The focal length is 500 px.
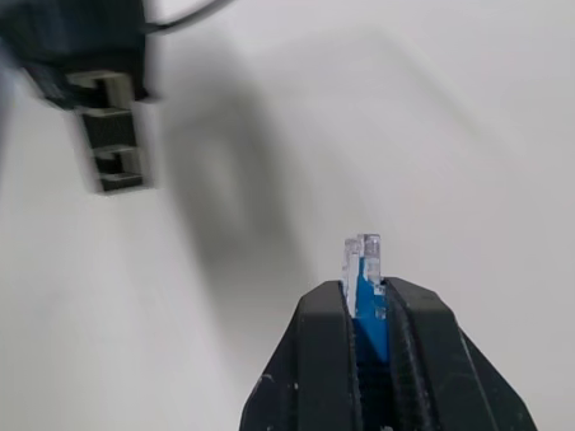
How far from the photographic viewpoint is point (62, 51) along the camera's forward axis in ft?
0.434

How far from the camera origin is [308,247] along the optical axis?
0.708 ft

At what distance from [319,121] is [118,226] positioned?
0.376 ft

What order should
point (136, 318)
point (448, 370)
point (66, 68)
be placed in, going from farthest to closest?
point (136, 318), point (66, 68), point (448, 370)

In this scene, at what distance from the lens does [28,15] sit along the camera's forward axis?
13.7cm

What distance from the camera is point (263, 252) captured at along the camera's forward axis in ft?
0.719

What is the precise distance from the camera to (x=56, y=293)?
0.228 metres

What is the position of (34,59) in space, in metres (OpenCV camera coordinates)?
(-0.065, -0.040, 0.135)

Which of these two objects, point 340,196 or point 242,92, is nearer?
point 340,196

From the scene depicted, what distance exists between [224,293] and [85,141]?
8.3 cm

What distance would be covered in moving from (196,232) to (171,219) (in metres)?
0.017

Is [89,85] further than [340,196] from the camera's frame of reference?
No

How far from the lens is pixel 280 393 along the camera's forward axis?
6.6cm

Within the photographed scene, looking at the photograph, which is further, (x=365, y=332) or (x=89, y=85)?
(x=89, y=85)

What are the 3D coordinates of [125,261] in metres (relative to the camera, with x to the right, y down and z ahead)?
(-0.074, 0.021, 0.232)

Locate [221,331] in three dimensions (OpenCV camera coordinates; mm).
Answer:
(-26, 46, 198)

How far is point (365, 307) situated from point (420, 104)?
19.8 centimetres

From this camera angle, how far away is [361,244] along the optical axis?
0.100m

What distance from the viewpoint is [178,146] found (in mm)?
274

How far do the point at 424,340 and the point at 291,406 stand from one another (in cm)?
2.1

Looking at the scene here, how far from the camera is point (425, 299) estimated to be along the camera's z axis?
79 mm

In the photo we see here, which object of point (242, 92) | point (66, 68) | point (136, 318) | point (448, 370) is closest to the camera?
point (448, 370)

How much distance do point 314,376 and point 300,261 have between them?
147 mm
